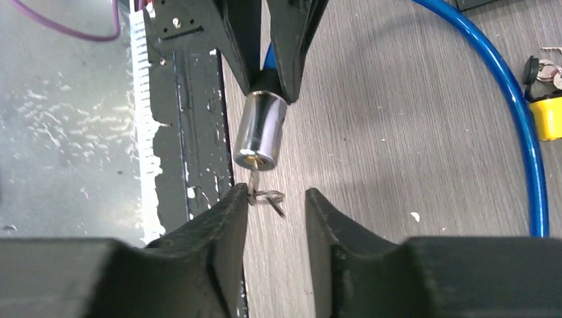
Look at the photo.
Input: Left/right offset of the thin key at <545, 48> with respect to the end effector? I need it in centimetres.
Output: It comes to 24.6cm right.
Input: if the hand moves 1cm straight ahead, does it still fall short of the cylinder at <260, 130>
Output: Yes.
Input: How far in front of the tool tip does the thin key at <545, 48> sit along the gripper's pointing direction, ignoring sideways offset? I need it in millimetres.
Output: Still 167mm.
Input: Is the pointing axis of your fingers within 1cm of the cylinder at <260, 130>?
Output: No.
